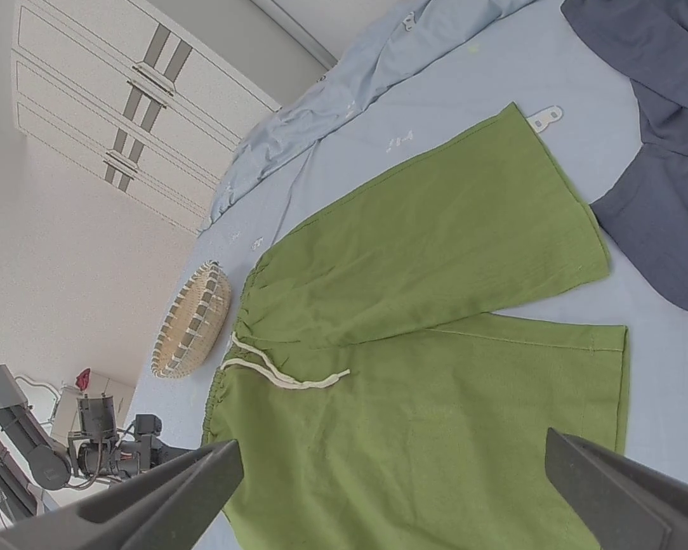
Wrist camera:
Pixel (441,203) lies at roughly 34 cm from the camera.
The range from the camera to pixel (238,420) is 37 cm.
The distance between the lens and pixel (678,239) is 14 cm.
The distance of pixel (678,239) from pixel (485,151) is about 22 cm.
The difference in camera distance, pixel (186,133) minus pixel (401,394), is 134 cm.
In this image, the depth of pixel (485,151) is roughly 33 cm.
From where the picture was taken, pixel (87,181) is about 204 cm away.
